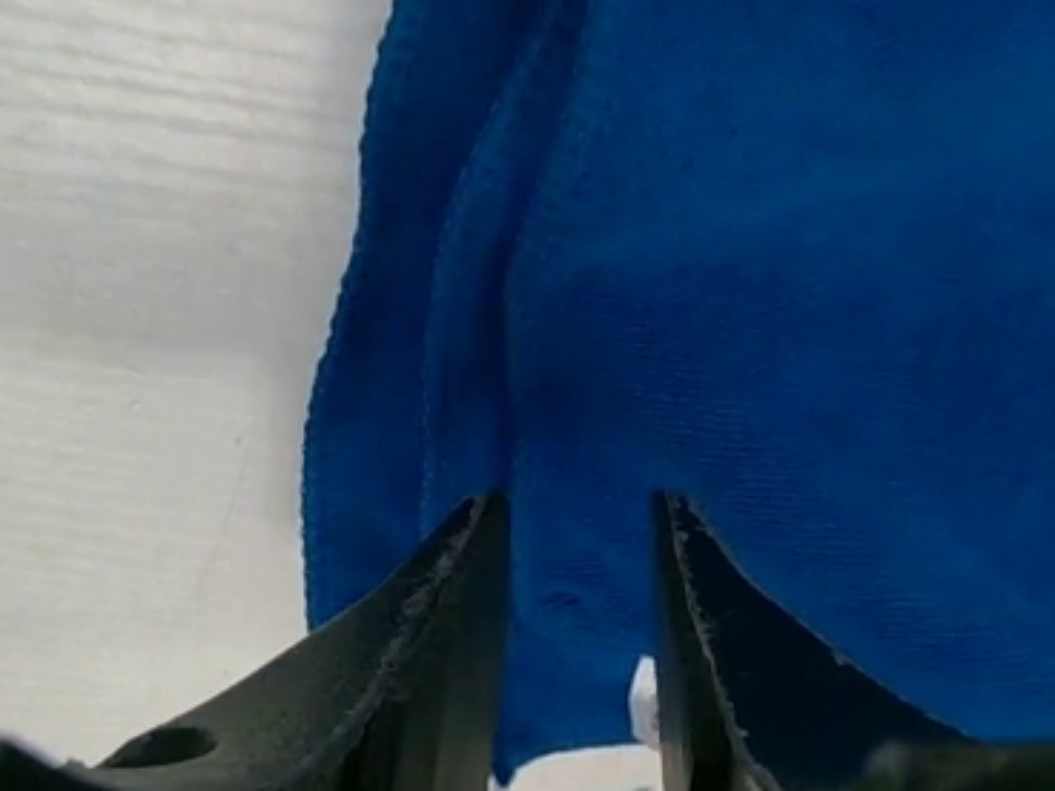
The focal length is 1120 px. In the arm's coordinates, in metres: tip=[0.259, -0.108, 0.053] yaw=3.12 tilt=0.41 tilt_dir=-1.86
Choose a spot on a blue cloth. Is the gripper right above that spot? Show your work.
Blue cloth: pixel (875, 176)
Going straight down, the gripper lands at: (566, 391)
Offset right in the image ≈ 0.047 m
Offset up in the image ≈ 0.034 m
Image right, in the arm's axes = (cos(yaw), sin(yaw)) = (cos(3.12), sin(3.12)) = (-1.000, 0.022)
Image up, in the arm's axes = (-sin(yaw), cos(yaw)) = (-0.022, -1.000)
Move = offset right · image right + offset up · image up = 0.047 · (-1.000, 0.022) + 0.034 · (-0.022, -1.000) = (-0.048, -0.033) m
Target = tip + move = (0.259, -0.108) + (-0.048, -0.033) = (0.211, -0.141) m
Length of the move = √((-0.048)² + (-0.033)²) = 0.058 m
Lined up (within 0.02 m)? 0.058 ≥ 0.02, so no
